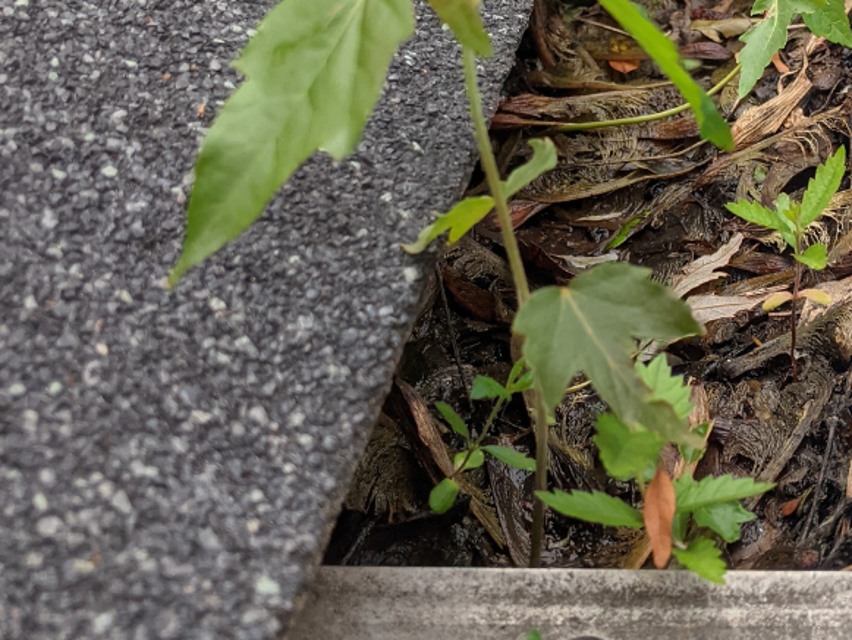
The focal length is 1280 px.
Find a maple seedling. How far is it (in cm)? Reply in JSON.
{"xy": [797, 226], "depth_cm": 32.4}
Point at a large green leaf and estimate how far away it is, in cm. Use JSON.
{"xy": [295, 99], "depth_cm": 22.8}
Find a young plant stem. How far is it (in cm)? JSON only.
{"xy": [515, 266], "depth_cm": 26.4}
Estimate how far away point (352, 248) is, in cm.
27.1
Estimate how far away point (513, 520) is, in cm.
30.7
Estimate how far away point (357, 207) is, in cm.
27.7
